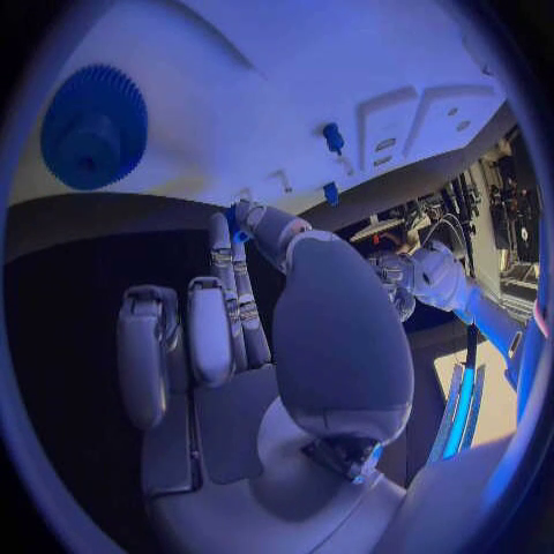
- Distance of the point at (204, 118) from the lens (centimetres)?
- Maybe 6.9 cm.
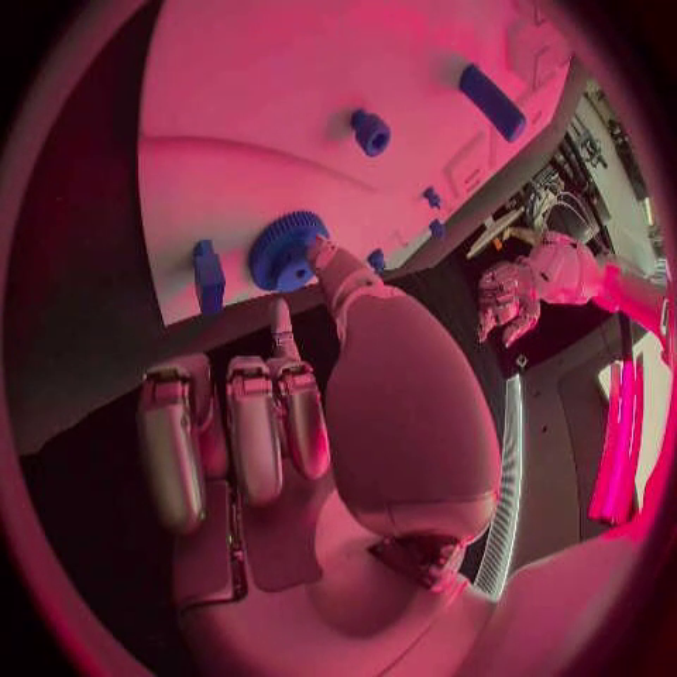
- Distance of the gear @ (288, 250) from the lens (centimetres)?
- Maybe 11.5 cm.
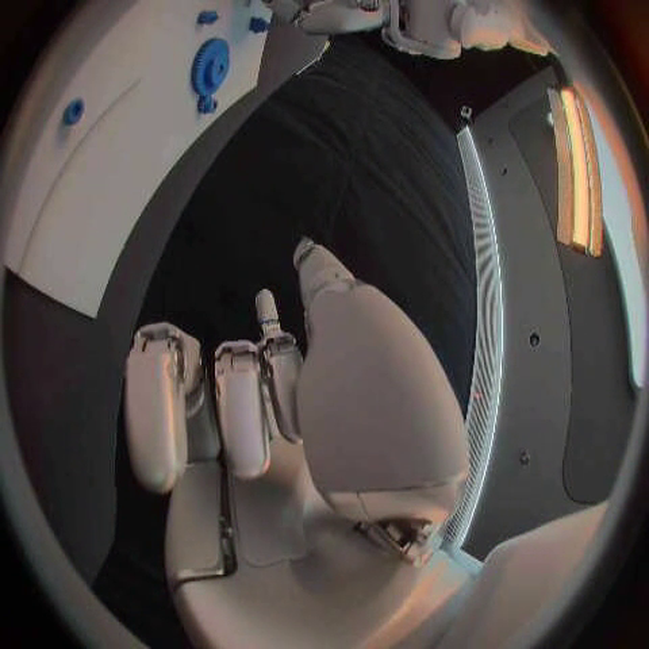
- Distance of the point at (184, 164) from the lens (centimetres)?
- Maybe 17.7 cm.
